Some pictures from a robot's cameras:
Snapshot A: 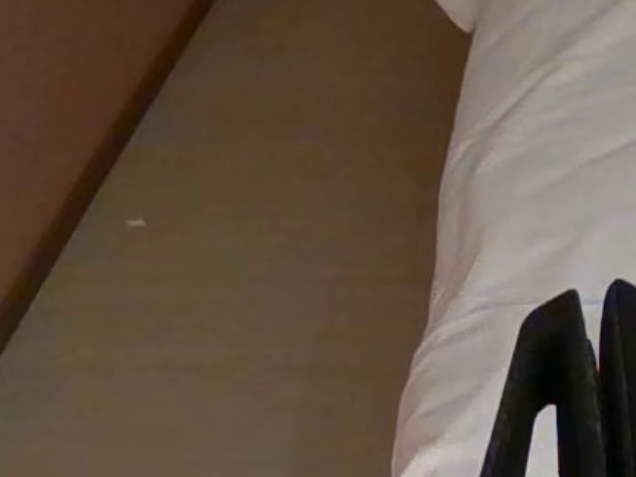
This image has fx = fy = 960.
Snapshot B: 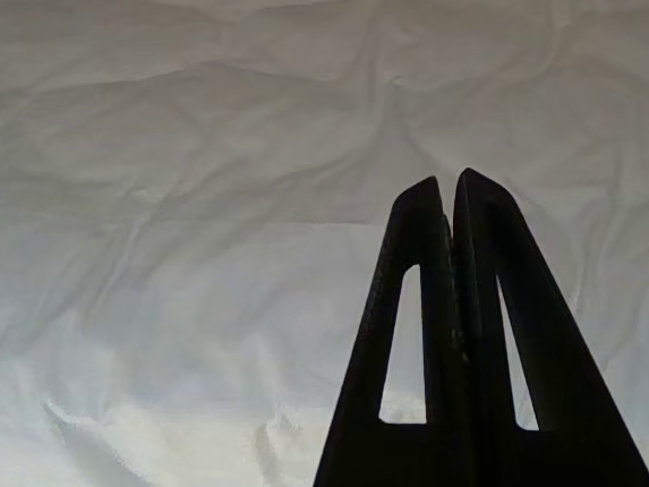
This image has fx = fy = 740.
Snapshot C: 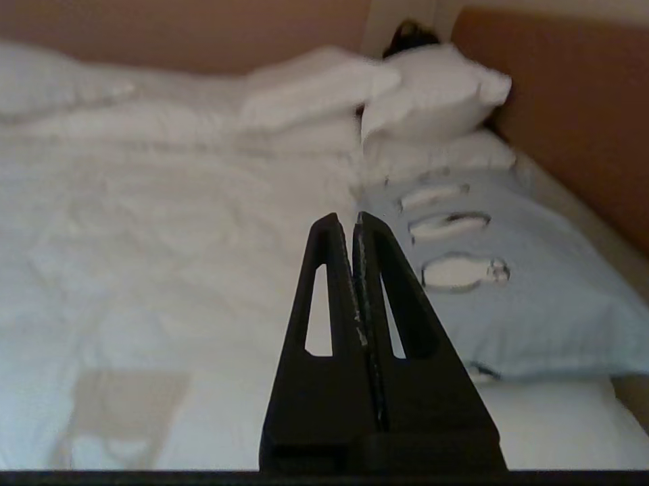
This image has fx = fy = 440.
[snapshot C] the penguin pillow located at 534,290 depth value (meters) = 0.54
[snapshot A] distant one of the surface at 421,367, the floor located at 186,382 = floor located at 186,382
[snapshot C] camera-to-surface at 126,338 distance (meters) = 0.60
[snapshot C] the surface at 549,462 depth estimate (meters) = 0.49
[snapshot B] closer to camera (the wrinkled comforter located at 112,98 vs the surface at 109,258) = surface at 109,258
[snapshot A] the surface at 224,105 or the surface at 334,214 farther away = surface at 224,105
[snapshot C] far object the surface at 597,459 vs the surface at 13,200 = surface at 13,200
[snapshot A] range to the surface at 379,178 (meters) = 1.58
